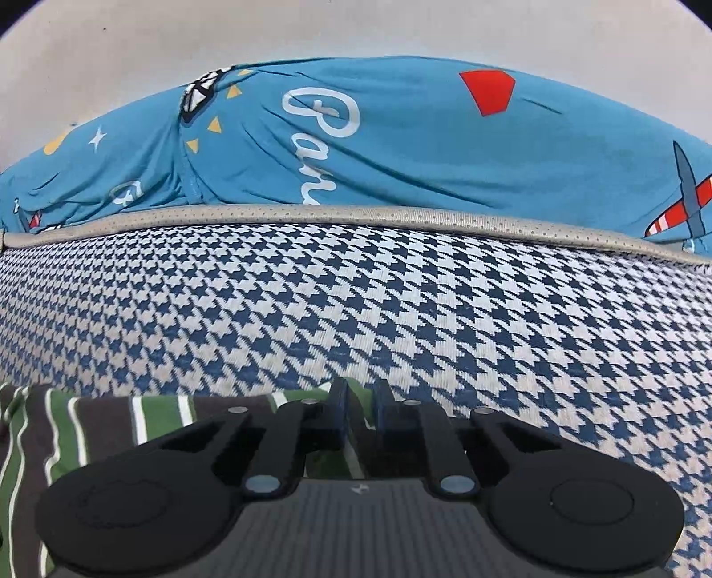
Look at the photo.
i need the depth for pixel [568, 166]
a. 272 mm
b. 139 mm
a. 272 mm
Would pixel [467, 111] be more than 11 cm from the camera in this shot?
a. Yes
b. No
a. Yes
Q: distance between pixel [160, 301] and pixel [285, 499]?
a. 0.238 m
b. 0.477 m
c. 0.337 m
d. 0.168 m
a. 0.238 m
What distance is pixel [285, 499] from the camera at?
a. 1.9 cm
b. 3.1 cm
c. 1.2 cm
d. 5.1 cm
d. 5.1 cm
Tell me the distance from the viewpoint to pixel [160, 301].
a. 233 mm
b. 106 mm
a. 233 mm
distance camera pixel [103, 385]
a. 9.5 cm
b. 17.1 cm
b. 17.1 cm
